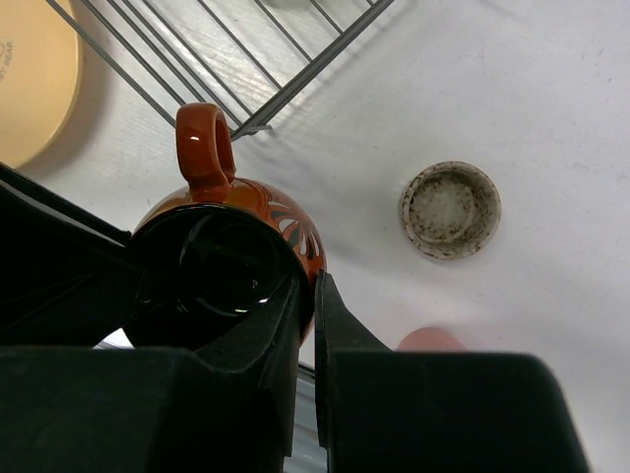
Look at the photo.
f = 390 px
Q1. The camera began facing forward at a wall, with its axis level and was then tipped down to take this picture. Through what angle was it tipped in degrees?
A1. Around 82 degrees.

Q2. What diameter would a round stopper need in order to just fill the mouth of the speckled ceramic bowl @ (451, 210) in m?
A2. Around 0.065 meters.

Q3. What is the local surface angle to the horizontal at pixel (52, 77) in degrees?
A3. Around 5 degrees.

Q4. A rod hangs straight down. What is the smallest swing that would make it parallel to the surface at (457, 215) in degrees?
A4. Around 88 degrees.

